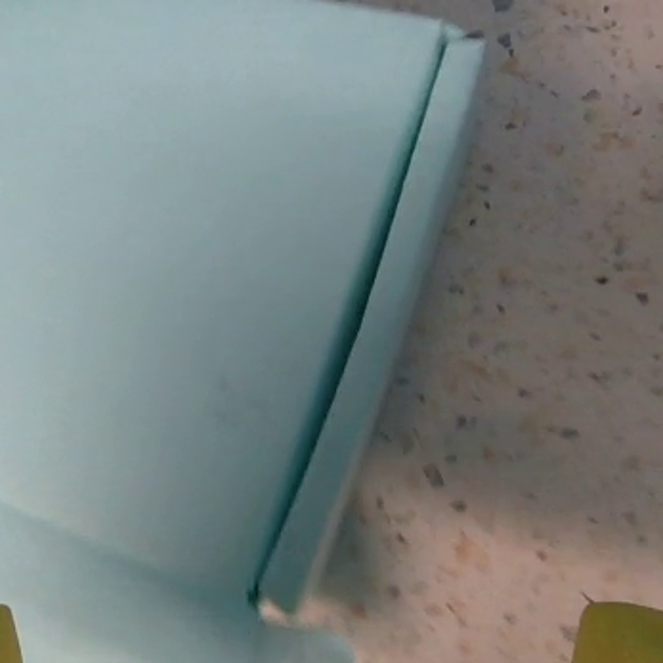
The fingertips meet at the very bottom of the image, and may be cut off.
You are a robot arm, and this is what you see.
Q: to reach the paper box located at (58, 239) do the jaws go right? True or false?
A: False
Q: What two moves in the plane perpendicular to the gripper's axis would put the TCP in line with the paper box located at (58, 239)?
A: Left: 4.3 cm, up: 3.2 cm
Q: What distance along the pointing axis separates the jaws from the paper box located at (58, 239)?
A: About 6.4 cm
